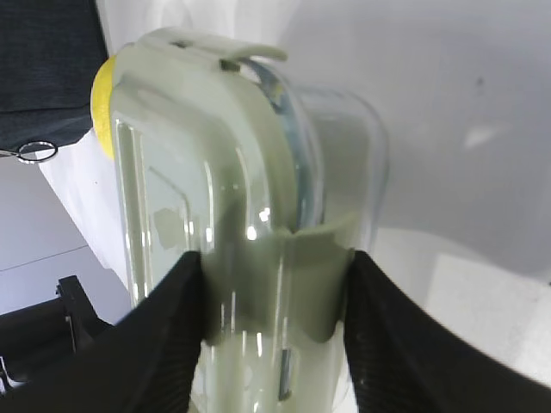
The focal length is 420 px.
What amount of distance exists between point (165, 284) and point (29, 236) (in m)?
1.33

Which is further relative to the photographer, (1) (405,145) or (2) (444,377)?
(1) (405,145)

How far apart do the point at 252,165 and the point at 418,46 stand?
0.07 metres

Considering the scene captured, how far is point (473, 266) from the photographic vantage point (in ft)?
0.39

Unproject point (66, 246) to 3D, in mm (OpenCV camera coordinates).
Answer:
(-621, 164, 1255)

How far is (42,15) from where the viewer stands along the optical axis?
28.6 cm

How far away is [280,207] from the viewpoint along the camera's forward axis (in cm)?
8.0

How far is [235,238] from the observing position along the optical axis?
8.9 centimetres

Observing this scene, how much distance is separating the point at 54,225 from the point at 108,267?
898mm

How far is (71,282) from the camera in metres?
0.63

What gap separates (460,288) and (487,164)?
0.04 m

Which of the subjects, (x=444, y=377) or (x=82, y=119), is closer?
(x=444, y=377)

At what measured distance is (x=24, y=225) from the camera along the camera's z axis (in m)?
1.24

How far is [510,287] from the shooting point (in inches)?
4.37

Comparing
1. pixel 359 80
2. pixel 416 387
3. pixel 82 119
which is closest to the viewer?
pixel 416 387

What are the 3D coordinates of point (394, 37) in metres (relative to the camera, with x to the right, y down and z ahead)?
(0.034, -0.044, 0.122)

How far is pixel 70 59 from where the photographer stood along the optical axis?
30.2 centimetres
